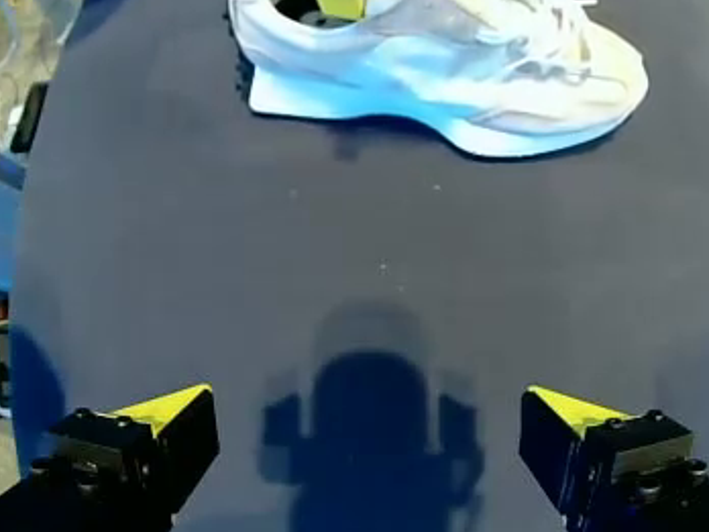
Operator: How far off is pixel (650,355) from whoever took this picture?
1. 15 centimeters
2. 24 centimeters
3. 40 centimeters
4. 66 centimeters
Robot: 2.
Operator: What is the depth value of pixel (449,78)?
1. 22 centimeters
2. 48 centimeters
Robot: 1.
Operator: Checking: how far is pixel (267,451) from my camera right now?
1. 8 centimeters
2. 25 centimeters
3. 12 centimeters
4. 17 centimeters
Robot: 2.
